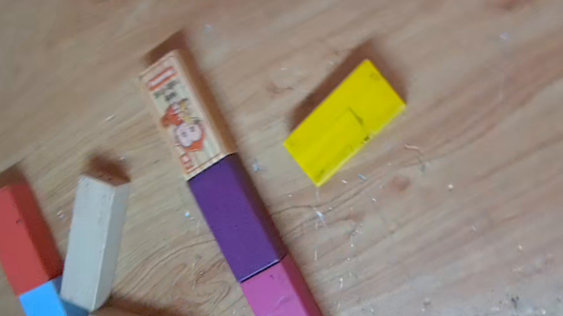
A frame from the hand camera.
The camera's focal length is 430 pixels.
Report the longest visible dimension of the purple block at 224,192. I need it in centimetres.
~6.0 centimeters

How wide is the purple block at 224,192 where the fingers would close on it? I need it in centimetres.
~3.2 centimeters

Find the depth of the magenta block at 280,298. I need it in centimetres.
~23.2 centimeters

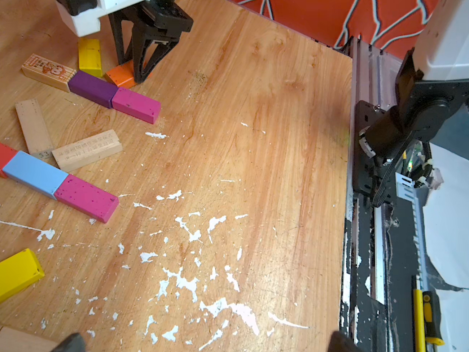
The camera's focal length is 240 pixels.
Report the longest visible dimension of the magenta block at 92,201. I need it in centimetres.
~6.4 centimeters

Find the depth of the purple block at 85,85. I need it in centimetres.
~33.0 centimeters

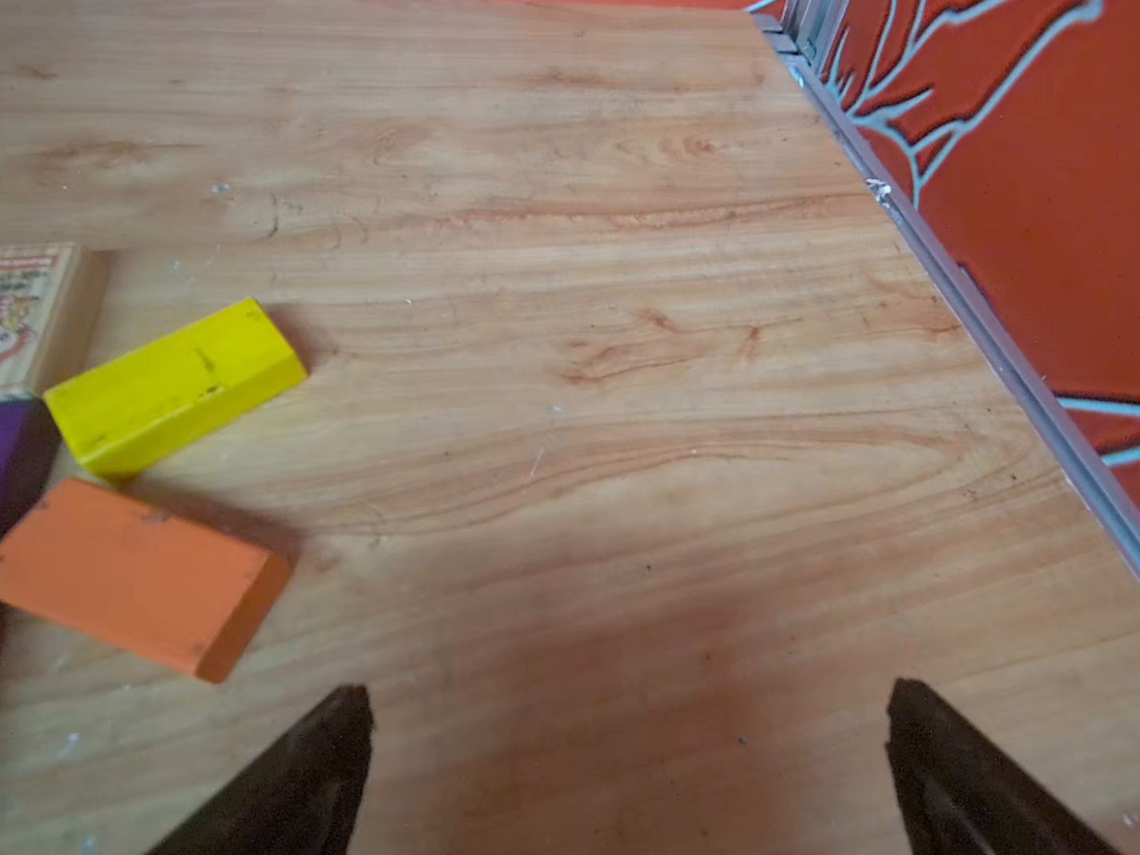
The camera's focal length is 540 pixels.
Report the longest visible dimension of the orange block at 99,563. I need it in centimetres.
~6.5 centimeters

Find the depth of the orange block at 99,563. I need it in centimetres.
~13.6 centimeters

